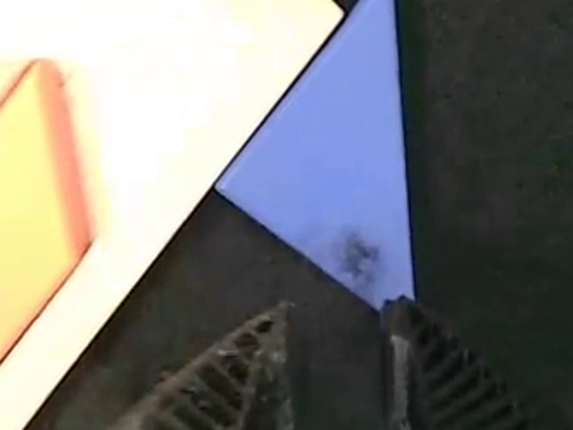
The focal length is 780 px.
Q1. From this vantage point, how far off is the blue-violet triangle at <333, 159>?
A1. The z-distance from the camera to the blue-violet triangle at <333, 159> is 14.3 centimetres.

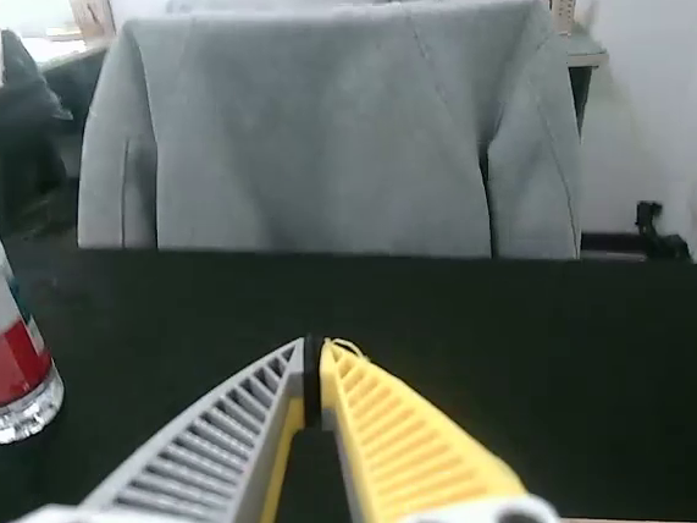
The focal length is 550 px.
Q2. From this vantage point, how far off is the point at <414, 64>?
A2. The z-distance from the camera to the point at <414, 64> is 60.4 centimetres.

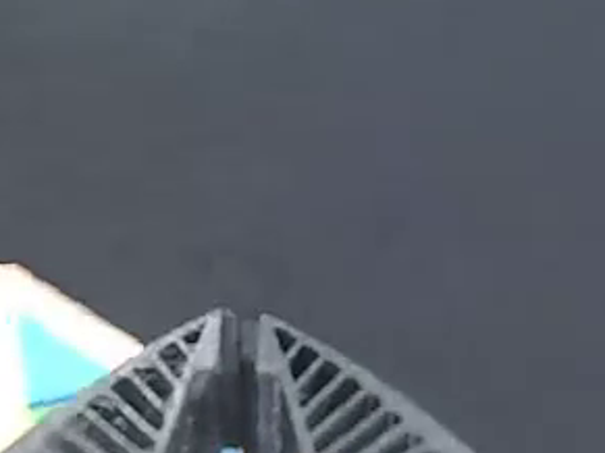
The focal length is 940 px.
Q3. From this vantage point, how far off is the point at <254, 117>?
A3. The z-distance from the camera to the point at <254, 117> is 35.1 centimetres.

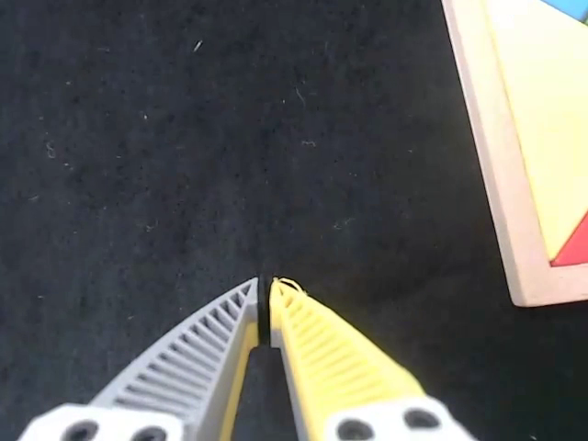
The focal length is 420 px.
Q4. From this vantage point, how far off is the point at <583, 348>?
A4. The z-distance from the camera to the point at <583, 348> is 12.6 centimetres.

